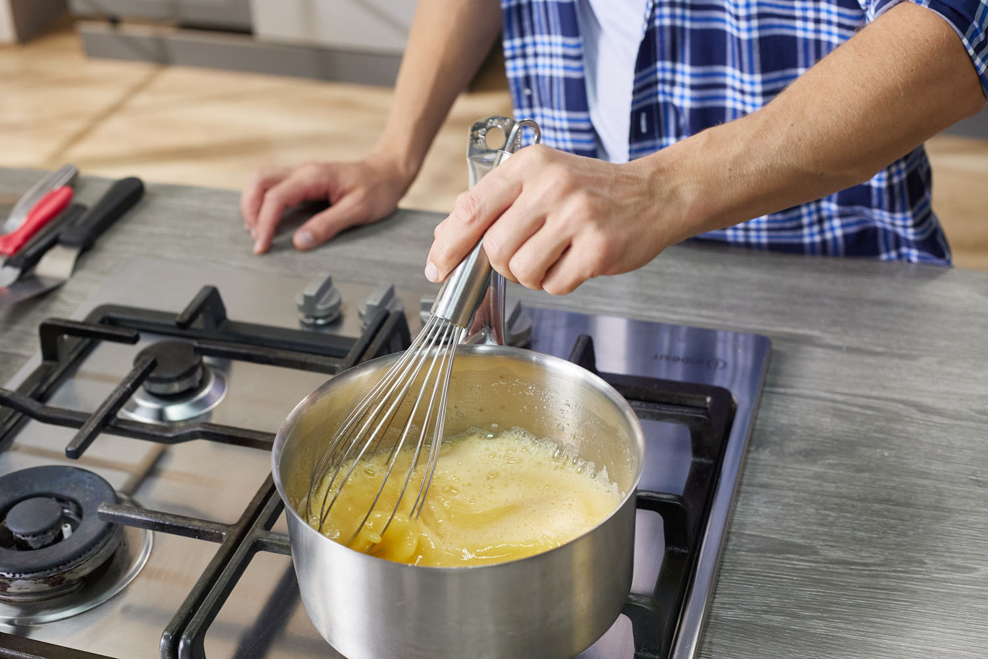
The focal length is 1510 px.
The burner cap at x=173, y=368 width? About 3.9 cm
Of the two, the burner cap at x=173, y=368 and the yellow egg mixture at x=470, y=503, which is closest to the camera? The yellow egg mixture
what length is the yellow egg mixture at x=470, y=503 About 15.4 cm
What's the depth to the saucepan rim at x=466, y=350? About 75.5 cm
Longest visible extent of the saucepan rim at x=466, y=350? About 17.6 cm
